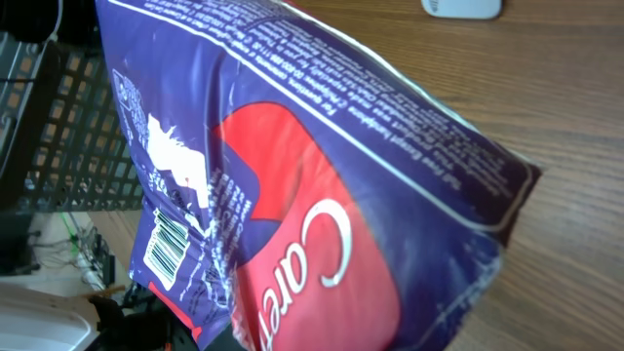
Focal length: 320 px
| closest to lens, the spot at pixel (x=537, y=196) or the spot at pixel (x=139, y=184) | the spot at pixel (x=537, y=196) |
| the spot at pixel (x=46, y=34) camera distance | 25.9 cm |
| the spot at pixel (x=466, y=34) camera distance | 37.8 cm |
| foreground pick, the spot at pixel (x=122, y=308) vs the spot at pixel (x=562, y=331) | the spot at pixel (x=562, y=331) |
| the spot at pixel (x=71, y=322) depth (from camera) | 40.1 cm |
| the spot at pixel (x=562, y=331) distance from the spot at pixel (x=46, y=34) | 51.1 cm |
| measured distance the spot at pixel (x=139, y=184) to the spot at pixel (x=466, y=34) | 56.3 cm |
